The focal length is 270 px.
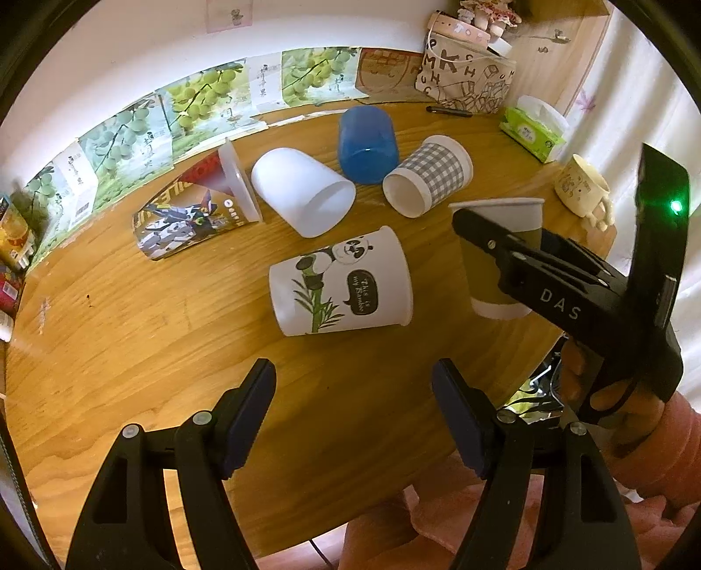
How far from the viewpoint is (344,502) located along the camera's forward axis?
0.149 m

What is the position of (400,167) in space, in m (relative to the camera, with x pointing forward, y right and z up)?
(0.238, 0.048, 0.122)

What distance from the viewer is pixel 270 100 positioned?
14.80 inches

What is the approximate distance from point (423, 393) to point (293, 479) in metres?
0.116

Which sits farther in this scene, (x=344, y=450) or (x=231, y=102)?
(x=231, y=102)

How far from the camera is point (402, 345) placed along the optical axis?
0.681 ft

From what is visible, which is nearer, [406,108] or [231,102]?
[231,102]

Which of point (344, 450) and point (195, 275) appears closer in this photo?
point (344, 450)

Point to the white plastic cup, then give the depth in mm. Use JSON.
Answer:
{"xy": [302, 193], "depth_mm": 205}

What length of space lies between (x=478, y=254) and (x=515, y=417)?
0.371ft

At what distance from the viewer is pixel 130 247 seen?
0.224 m

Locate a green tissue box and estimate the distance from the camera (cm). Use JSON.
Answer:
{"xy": [532, 130], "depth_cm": 37.2}

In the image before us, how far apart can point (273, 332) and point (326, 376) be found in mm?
54

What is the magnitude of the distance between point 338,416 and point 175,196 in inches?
8.47

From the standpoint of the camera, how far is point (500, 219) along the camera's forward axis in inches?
5.65

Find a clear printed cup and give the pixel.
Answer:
(206,206)

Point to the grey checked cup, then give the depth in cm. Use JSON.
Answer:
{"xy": [432, 176], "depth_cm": 23.0}

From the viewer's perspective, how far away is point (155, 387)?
0.167m

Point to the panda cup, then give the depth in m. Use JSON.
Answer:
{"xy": [340, 283], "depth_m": 0.161}

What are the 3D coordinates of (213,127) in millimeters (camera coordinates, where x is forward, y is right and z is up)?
(339, -227, 273)

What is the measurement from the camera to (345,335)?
0.208 m

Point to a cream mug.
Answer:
(581, 184)

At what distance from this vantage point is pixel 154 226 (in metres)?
0.178
